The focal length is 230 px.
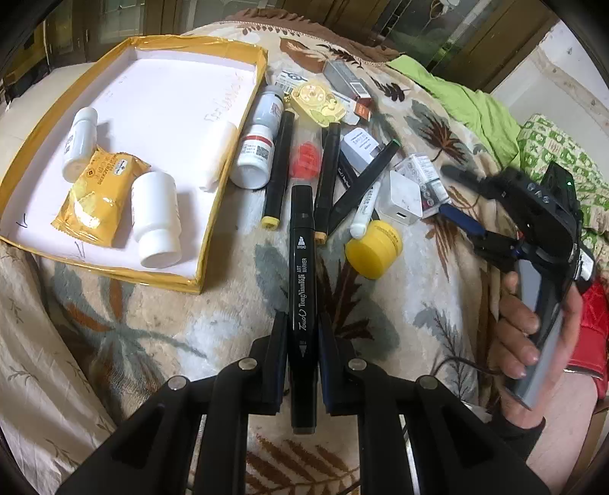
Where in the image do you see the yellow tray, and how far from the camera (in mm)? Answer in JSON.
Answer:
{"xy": [213, 213], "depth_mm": 133}

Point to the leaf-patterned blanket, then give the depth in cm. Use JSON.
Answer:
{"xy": [190, 324], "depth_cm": 13.9}

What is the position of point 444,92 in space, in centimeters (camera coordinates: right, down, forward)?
(30.0, -34.8, 33.6)

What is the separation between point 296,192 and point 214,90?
197mm

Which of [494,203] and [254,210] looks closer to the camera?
[254,210]

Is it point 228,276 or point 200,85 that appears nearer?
point 228,276

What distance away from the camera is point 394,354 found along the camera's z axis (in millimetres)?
184

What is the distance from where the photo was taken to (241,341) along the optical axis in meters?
0.15

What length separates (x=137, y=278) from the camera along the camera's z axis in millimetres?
119

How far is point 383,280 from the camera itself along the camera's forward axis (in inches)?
8.07

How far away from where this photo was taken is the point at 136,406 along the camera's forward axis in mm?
104

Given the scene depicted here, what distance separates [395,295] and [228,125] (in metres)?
0.21

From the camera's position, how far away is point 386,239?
174 mm

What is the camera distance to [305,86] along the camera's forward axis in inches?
8.49

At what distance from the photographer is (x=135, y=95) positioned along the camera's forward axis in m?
0.17

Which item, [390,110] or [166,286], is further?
[390,110]

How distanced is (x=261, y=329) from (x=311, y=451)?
106 millimetres

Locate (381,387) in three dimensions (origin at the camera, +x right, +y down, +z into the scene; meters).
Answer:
(0.025, 0.042, 0.064)

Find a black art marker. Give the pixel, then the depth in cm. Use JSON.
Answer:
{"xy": [302, 266], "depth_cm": 11.9}

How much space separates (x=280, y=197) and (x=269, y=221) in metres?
0.03
